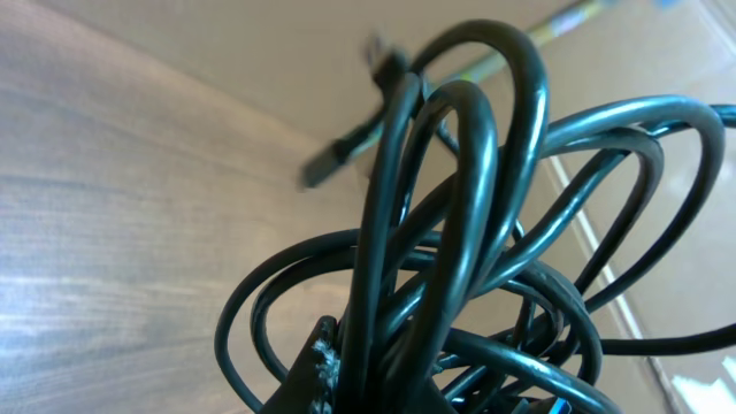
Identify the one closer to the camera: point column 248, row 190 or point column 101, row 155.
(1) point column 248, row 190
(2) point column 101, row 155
(2) point column 101, row 155
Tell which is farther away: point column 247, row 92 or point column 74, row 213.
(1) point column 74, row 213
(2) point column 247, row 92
(2) point column 247, row 92
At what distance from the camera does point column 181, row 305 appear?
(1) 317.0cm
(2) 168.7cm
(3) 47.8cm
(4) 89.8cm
(3) 47.8cm
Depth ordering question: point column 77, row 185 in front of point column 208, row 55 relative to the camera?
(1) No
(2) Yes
(2) Yes
